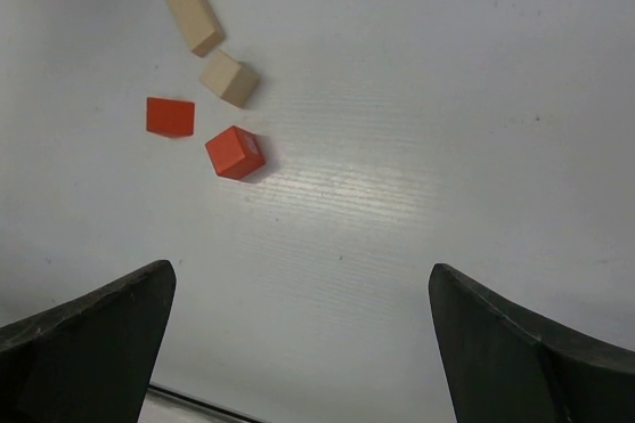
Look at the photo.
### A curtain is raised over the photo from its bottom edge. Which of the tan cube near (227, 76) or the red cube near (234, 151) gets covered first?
the red cube

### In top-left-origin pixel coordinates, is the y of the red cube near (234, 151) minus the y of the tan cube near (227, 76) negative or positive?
positive

